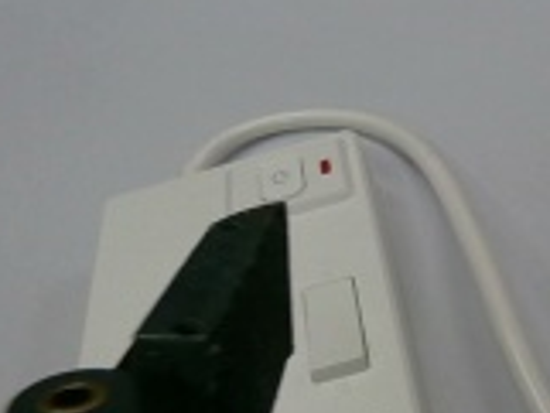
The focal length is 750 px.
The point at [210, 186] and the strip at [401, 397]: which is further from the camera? The point at [210, 186].
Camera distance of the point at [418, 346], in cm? Roughly 20.1 cm.
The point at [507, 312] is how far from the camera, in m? Roughly 0.169 m.
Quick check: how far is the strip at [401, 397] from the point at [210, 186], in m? Roughly 0.102 m.
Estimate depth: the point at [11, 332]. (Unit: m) Roughly 0.260 m.
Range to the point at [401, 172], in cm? Roughly 25.1 cm.
